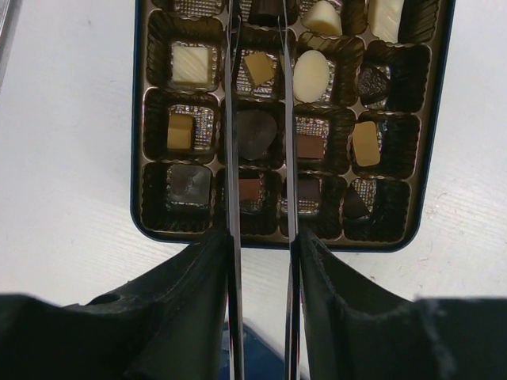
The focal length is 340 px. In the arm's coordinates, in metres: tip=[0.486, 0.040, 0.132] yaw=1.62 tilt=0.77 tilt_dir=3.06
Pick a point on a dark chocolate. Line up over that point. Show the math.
Dark chocolate: pixel (257, 126)
Spot straight below the gripper: (251, 204)
Error right in the picture ≈ 0.005 m
Error up in the picture ≈ 0.052 m
Picture right, in the arm's axes = (cos(yaw), sin(yaw)) = (cos(1.62), sin(1.62)) = (-0.049, 0.999)
Picture up, in the arm's axes = (-sin(yaw), cos(yaw)) = (-0.999, -0.049)
Move = error right * picture right + error up * picture up = 0.005 * (-0.049, 0.999) + 0.052 * (-0.999, -0.049) = (-0.052, 0.002) m
New position = tip + move = (0.486, 0.040) + (-0.052, 0.002) = (0.434, 0.042) m
Distance to move = sqrt((-0.052)^2 + 0.002^2) = 0.052 m
Lined up to begin with (within 0.02 m)? 0.052 >= 0.02, so no
